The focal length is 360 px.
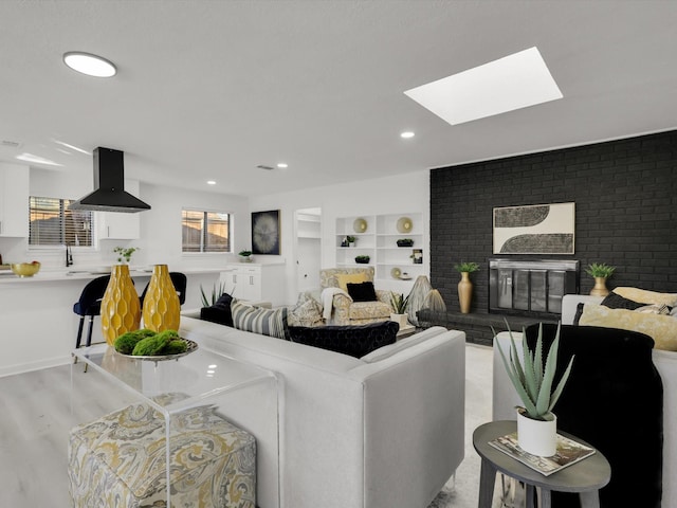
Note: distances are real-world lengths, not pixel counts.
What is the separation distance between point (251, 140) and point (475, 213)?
2980mm

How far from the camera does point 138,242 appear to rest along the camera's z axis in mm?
6219

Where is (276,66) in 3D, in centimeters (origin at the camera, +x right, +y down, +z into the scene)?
(-38, -116, 224)

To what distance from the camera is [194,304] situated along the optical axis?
4785mm

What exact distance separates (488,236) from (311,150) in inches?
98.5

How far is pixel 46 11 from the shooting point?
1697 millimetres

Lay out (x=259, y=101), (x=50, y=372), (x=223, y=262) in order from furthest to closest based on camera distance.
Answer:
1. (x=223, y=262)
2. (x=50, y=372)
3. (x=259, y=101)

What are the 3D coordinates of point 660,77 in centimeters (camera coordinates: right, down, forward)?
(215, -118, 242)

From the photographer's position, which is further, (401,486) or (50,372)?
(50,372)

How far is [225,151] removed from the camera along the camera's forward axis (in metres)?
4.21

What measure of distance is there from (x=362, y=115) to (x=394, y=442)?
8.42 feet

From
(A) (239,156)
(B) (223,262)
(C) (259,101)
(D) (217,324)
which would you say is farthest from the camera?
(B) (223,262)

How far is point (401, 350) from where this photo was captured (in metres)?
1.52

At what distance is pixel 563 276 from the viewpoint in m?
4.17

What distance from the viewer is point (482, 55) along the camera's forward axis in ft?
6.97

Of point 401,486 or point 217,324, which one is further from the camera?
point 217,324

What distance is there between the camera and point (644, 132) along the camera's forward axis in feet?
11.8

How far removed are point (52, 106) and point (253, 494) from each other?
10.3ft

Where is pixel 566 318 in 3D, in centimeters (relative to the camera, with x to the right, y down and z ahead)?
(205, 57, 326)

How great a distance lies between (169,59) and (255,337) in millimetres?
1713

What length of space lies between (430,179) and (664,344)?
12.9ft

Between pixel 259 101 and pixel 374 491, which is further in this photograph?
pixel 259 101

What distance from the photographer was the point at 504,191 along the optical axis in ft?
15.0
